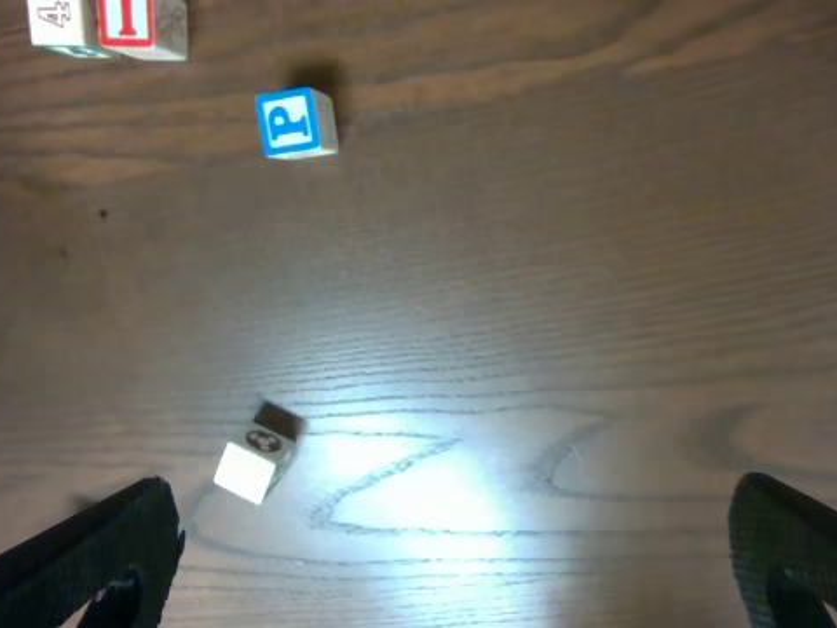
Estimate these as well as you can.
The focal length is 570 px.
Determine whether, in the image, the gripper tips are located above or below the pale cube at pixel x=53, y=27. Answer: Below.
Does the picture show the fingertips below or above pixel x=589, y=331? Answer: Below.
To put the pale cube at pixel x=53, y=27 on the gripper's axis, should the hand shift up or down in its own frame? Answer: Up.
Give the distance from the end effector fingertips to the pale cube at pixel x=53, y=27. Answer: 32.5 centimetres.
